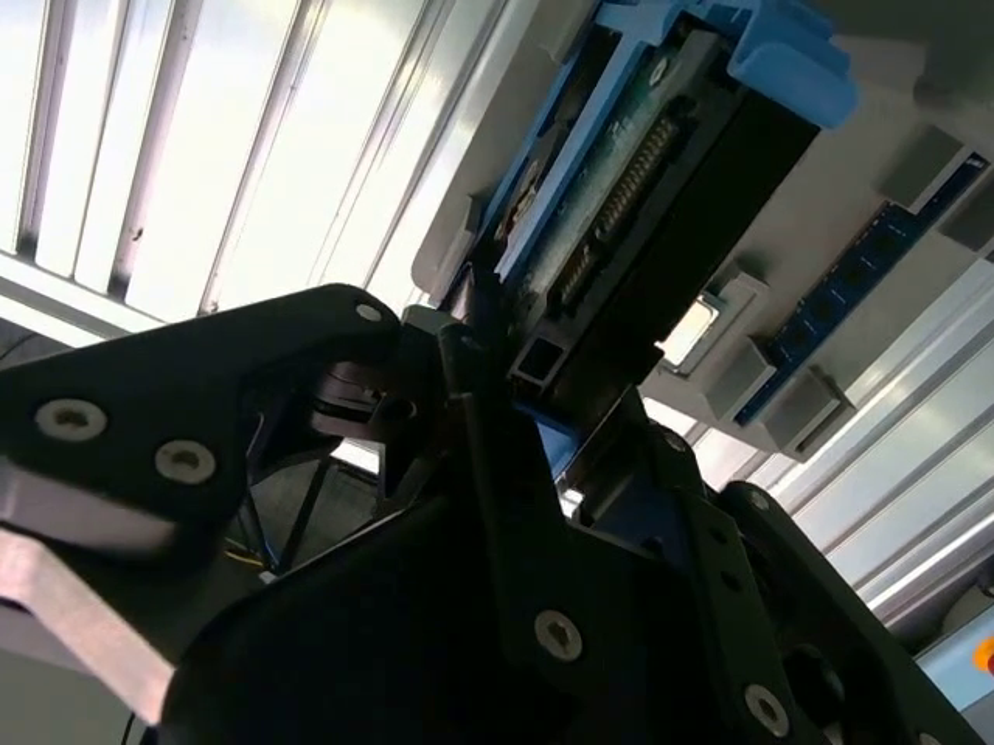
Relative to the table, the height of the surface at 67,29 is 0.0cm.
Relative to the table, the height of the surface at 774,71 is 16.4cm.
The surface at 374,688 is 22.2cm above the table.
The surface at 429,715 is 22.3cm above the table.
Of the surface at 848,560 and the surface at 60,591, the surface at 60,591 is higher.
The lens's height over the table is 25.5cm.
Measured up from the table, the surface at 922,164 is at 2.0cm.
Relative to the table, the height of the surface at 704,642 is 21.0cm.
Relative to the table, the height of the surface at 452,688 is 21.9cm.
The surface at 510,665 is 22.0cm above the table.
